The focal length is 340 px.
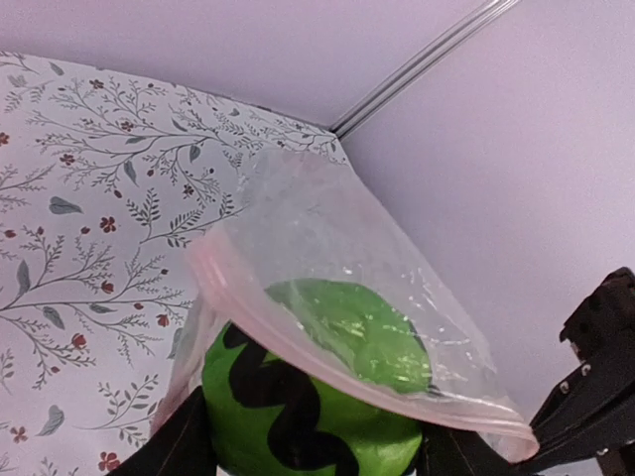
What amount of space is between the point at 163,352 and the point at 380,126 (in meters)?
0.61

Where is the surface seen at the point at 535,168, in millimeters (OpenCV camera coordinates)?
(392, -116, 506)

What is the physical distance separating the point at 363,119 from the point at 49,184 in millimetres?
629

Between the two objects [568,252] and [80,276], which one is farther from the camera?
[568,252]

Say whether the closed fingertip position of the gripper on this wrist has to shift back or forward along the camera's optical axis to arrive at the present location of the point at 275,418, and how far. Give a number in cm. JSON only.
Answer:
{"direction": "back", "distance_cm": 2.3}

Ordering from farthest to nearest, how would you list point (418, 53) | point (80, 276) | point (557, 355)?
point (418, 53) → point (557, 355) → point (80, 276)

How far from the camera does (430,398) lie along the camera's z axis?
0.08 metres

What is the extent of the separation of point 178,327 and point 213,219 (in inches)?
5.22

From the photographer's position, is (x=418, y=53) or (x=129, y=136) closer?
(x=129, y=136)

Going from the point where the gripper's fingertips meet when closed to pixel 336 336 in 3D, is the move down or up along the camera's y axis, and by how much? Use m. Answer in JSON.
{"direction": "up", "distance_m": 0.026}

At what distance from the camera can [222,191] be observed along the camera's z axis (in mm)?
392

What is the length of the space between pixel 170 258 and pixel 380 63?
53.1 centimetres

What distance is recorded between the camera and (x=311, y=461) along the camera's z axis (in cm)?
6.7

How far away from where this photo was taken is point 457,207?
0.60m

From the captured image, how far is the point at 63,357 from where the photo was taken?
0.19 m

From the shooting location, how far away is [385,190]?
0.70 m

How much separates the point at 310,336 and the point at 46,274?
24.4 centimetres

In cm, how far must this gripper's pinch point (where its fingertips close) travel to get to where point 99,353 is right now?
20.7

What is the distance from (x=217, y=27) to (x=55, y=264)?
0.36 metres

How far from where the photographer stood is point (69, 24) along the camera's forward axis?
0.27 metres

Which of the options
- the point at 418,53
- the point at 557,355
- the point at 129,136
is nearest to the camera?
the point at 129,136

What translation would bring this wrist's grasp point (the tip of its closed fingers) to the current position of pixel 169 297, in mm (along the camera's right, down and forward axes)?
(-131, 5, 187)

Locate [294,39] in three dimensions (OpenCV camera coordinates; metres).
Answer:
(-0.031, -0.300, 0.463)

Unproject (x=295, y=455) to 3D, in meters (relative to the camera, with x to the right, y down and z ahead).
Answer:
(-0.005, 0.052, 0.068)

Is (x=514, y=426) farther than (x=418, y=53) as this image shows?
No

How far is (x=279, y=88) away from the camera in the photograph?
1.825ft

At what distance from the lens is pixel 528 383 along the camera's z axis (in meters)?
0.51
